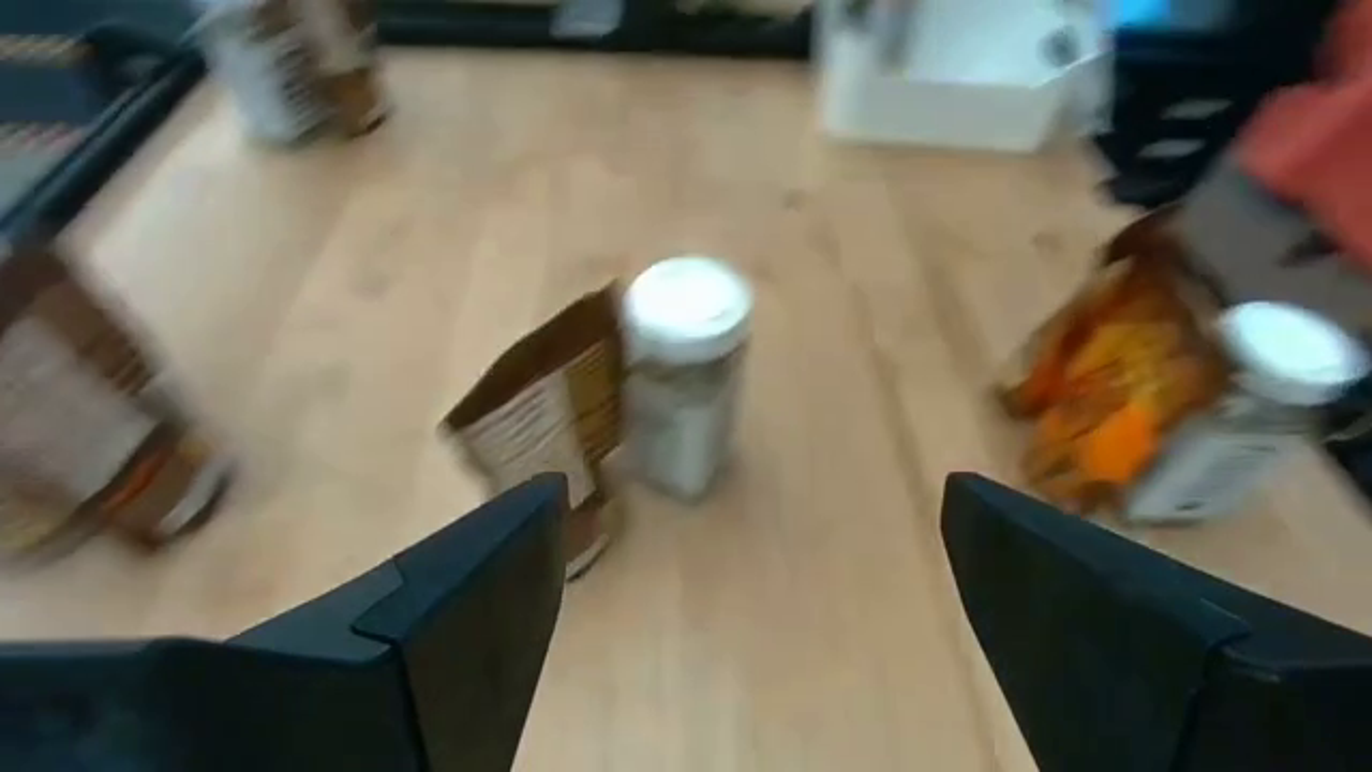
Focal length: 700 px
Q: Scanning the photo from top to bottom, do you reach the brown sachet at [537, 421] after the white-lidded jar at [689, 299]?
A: yes
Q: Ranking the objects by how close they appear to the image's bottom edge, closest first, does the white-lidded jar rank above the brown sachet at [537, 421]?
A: no
